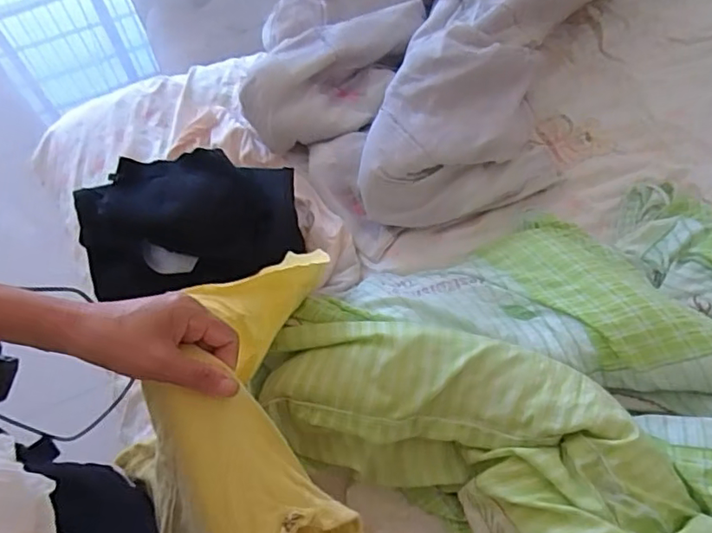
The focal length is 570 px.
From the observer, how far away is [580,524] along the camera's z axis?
0.584m

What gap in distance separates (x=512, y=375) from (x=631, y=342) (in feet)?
0.553

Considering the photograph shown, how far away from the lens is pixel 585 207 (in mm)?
925

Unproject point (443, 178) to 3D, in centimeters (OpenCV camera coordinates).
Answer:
(13.2, -13.3, 86.5)

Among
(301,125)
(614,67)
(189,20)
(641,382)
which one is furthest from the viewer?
(189,20)

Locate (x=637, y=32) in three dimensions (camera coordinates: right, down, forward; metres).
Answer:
(0.536, -0.446, 1.088)

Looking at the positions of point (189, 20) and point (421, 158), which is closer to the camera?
point (421, 158)

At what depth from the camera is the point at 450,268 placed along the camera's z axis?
81.6 cm

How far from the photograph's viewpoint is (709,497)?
603 mm

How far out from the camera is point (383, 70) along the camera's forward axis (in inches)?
38.89

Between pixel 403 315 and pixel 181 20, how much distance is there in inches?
41.92

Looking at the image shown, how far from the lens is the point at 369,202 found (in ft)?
2.841

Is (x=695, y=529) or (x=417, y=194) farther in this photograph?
(x=417, y=194)

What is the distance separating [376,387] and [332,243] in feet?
0.874

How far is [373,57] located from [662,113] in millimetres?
518

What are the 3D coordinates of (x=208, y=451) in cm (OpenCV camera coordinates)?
(-10.2, 12.7, 39.3)

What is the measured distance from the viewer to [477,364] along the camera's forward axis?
0.649 m

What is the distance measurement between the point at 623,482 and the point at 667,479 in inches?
2.23

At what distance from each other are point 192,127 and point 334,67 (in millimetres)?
264

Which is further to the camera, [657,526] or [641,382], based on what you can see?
[641,382]

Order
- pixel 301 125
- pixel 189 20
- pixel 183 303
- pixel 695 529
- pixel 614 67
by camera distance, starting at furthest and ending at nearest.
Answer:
pixel 189 20, pixel 614 67, pixel 301 125, pixel 695 529, pixel 183 303

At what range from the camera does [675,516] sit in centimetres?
59.3

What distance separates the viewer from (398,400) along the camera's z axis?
642 millimetres
